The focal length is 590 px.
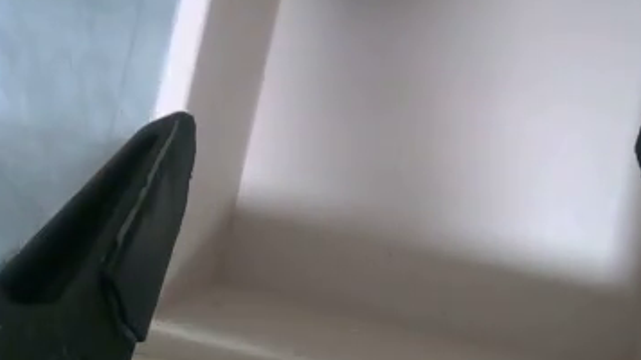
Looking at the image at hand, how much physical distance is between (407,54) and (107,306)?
0.400m

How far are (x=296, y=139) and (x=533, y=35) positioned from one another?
8.03 inches

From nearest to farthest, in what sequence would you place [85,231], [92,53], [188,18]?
[85,231] < [188,18] < [92,53]

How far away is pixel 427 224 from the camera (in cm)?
47.1

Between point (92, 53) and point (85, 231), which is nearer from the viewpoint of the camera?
point (85, 231)

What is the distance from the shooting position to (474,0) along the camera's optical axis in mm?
433

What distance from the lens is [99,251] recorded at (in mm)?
88

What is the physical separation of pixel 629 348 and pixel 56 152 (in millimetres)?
827

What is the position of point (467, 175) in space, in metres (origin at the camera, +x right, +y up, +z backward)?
(0.119, 0.004, -0.466)

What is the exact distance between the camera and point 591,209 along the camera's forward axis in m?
0.446

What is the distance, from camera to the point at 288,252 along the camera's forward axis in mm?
486

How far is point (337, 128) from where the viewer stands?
480mm

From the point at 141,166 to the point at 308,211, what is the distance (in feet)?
1.257

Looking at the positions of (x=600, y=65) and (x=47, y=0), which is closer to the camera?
(x=600, y=65)

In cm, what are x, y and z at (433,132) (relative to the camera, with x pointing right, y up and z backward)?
(9.1, 3.8, -46.6)

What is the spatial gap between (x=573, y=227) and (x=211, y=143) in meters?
0.283

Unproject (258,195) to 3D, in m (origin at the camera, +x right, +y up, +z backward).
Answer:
(-0.049, -0.012, -0.485)

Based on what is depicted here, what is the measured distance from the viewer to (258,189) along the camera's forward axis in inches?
19.08

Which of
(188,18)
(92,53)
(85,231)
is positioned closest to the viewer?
(85,231)

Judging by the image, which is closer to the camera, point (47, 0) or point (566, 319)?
point (566, 319)

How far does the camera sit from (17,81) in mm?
932

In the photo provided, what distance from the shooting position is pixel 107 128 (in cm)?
91.3

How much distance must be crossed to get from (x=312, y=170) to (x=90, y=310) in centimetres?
40.2
